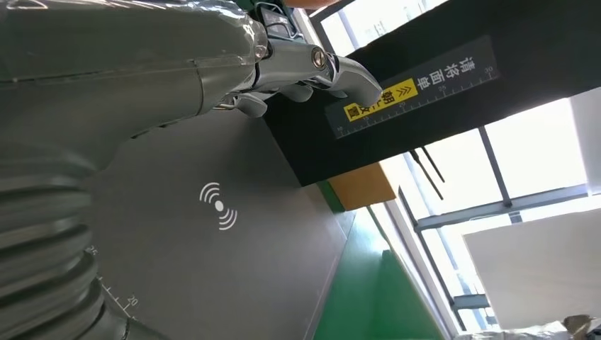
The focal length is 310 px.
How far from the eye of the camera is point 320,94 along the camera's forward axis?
41.0cm

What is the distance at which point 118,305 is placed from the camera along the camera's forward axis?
22.1 centimetres

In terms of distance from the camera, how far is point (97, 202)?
9.14 inches

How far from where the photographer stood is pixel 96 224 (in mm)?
227
